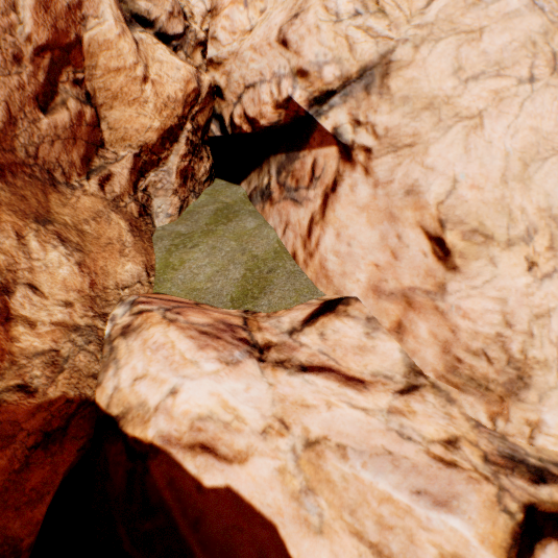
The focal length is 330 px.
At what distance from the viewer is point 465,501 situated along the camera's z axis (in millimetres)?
6367

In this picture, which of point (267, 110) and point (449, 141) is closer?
point (449, 141)

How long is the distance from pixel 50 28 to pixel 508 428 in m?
13.2

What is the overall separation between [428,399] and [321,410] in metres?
2.66

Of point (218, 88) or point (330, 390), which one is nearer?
point (330, 390)

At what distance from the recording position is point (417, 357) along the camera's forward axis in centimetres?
860

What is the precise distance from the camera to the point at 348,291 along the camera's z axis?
10.0 meters

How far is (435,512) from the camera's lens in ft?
20.8

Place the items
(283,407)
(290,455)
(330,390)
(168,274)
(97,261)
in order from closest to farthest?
(290,455), (283,407), (330,390), (97,261), (168,274)

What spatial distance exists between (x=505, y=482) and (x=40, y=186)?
11.8 metres

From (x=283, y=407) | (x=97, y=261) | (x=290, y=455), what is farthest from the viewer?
(x=97, y=261)

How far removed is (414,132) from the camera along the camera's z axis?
28.5ft

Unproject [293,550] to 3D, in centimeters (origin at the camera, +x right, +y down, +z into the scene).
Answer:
(25, 486, 586)

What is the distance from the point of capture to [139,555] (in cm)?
520

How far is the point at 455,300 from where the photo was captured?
796cm

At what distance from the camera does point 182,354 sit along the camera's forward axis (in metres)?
7.39

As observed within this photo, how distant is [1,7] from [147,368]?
766 centimetres

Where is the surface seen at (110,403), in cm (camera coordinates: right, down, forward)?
(-357, 262, 676)

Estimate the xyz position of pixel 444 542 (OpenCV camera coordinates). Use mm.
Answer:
(3048, 4878, 6206)

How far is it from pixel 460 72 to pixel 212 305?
9.14 meters

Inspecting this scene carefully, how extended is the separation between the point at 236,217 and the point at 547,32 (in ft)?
34.6

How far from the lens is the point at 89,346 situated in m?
7.36

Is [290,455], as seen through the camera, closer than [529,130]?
Yes
